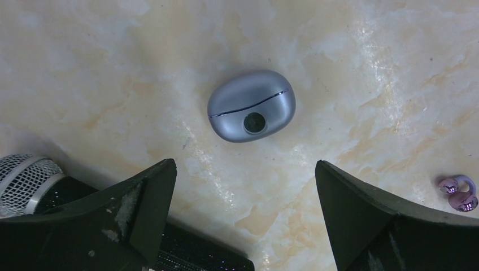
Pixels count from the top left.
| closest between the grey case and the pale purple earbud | the grey case |
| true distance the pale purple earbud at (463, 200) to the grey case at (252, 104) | 7 inches |
